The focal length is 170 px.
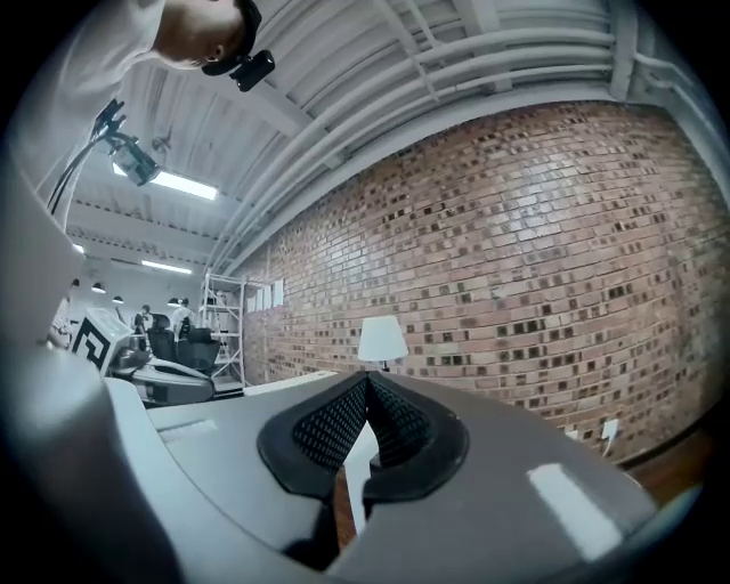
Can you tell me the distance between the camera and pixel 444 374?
0.786m

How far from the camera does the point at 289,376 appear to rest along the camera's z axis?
4.987 feet

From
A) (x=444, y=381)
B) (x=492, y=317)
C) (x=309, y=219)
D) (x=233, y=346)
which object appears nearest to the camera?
(x=492, y=317)

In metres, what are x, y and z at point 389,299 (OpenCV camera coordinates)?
(0.138, 0.070, 1.030)

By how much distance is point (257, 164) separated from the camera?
1639 mm

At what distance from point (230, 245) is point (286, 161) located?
1.951 meters

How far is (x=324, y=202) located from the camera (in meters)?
1.583

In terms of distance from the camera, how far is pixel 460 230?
84.2cm

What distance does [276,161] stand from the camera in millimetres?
1282

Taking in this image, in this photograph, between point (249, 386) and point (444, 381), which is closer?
point (444, 381)

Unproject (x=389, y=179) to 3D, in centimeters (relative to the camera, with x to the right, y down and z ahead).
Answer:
(17.2, -81.6, 116.7)

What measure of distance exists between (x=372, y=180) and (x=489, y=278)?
1125mm

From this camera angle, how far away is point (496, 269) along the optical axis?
718 mm

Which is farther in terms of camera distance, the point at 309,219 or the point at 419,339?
the point at 309,219

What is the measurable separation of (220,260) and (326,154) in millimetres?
3407

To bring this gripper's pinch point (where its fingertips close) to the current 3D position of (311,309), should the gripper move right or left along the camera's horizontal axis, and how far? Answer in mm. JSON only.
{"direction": "left", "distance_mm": 461}

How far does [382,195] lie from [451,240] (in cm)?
62.6

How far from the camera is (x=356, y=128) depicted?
4.039 ft

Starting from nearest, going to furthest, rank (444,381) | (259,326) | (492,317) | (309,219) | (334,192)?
(492,317), (444,381), (334,192), (309,219), (259,326)

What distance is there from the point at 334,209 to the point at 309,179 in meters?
0.815

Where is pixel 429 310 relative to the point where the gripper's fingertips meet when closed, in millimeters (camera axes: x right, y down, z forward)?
(342, 69, 777)

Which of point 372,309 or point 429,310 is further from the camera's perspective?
point 372,309

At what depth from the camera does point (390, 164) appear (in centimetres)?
118.3

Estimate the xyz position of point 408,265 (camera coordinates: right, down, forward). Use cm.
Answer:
(24.8, -13.4, 99.0)

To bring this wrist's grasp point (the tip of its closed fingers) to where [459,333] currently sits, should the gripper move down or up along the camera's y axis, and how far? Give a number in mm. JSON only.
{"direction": "down", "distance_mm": 175}

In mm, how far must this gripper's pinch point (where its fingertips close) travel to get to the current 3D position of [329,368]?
1287

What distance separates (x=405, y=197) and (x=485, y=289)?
2.497 feet
